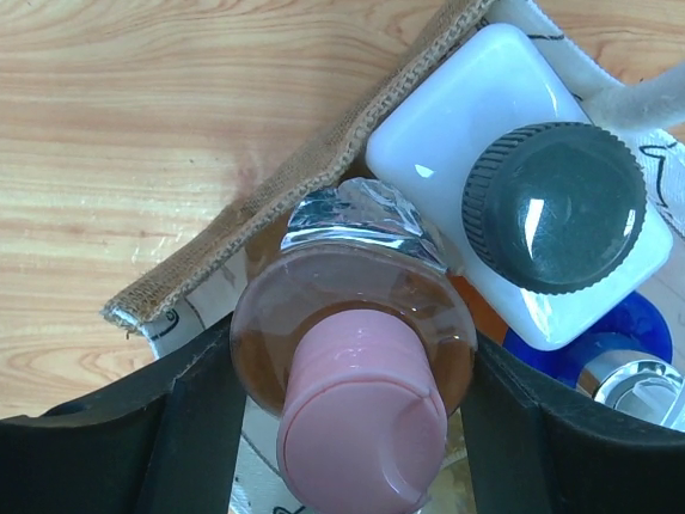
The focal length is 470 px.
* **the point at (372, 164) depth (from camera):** 11cm
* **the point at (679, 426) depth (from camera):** 10cm
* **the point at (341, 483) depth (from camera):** 8cm
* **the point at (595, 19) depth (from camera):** 25cm
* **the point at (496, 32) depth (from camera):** 10cm
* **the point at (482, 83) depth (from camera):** 10cm
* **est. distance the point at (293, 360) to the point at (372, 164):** 5cm
